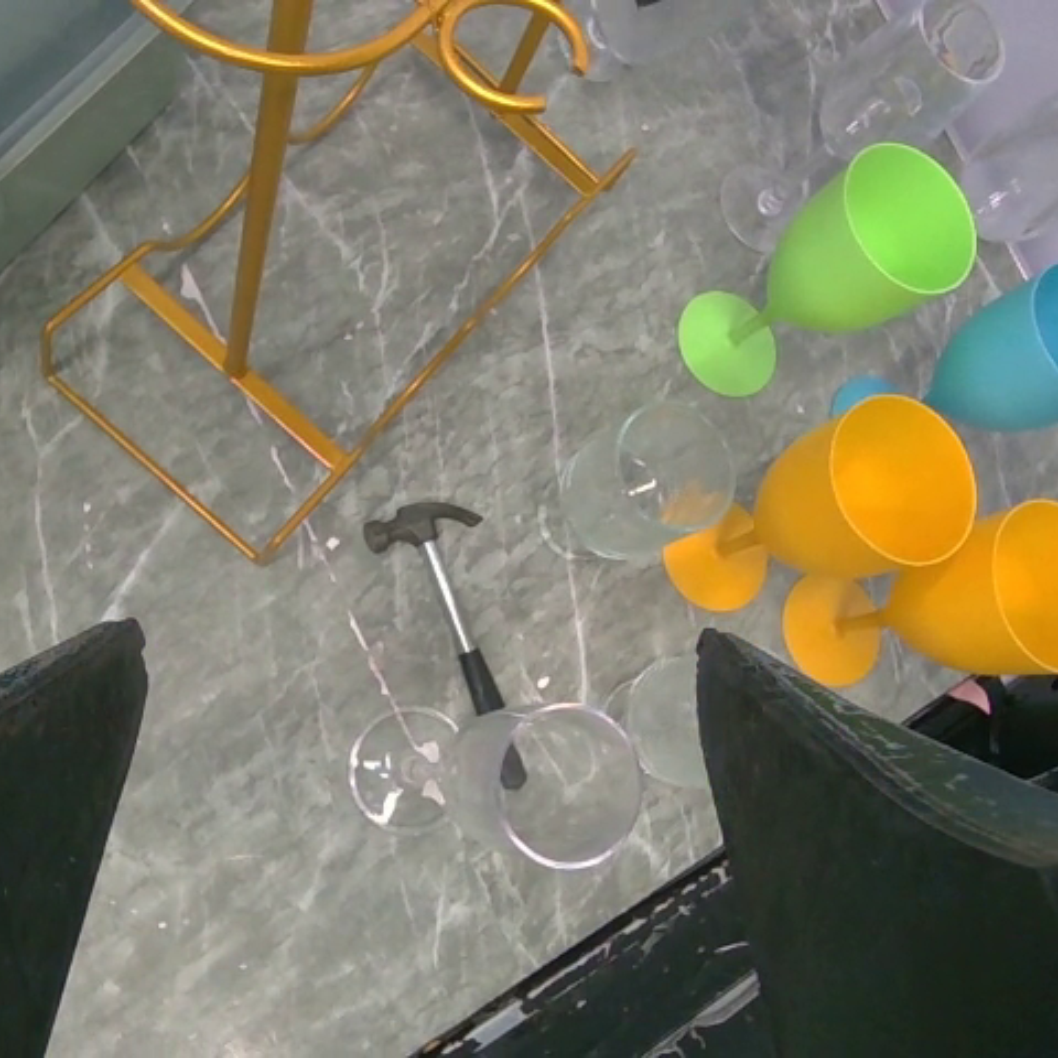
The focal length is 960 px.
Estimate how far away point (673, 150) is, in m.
0.656
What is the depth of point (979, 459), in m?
0.684
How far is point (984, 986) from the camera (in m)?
0.067
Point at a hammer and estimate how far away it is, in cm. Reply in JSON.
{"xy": [408, 527], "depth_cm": 52.5}
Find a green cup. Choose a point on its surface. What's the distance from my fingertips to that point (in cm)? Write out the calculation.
Where the fingertips would meet: at (416, 647), depth ≈ 14.9 cm
Green cup: at (909, 265), depth ≈ 51.3 cm
Ahead = object depth - fingertip depth = 51.3 - 14.9 = 36.4 cm
Right of the fingertips ≈ 25.2 cm
Down from the fingertips ≈ -16.3 cm
Total distance = √(ahead² + right² + down²) = √(36.4² + 25.2² + (-16.3)²) = 47.2 cm
